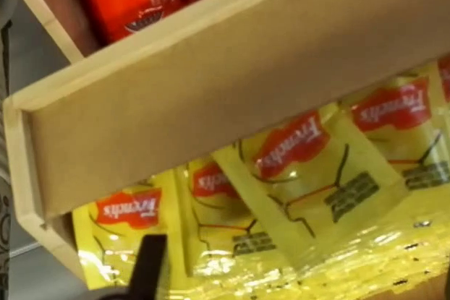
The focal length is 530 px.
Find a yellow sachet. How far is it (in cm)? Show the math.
Location: (317, 183)
Edge pixels: (276, 127), (356, 236)
Span in the image = sqrt((356 - 276)^2 + (236 - 127)^2) = 135 px
True span: about 4.3 cm
Distance from the camera = focal length * true span / span in the image = 530 * 4.3 / 135 = 16.9 cm
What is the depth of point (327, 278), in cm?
21.9
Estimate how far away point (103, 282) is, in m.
0.197
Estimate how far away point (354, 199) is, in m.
0.167
